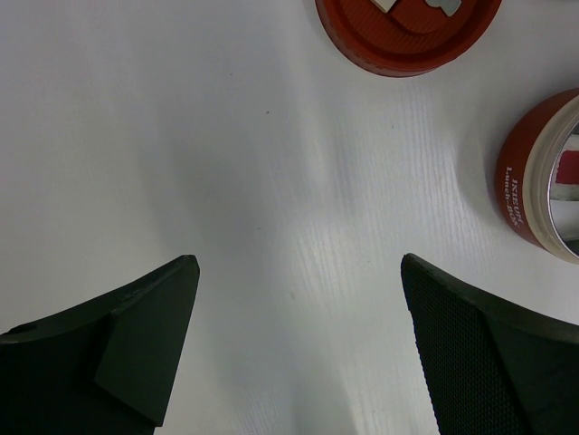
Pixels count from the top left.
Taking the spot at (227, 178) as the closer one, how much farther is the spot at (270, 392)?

Close to 4.2cm.

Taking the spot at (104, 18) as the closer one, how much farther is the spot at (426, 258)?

Close to 4.9cm.

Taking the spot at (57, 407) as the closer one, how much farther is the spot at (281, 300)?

Close to 20.0cm.

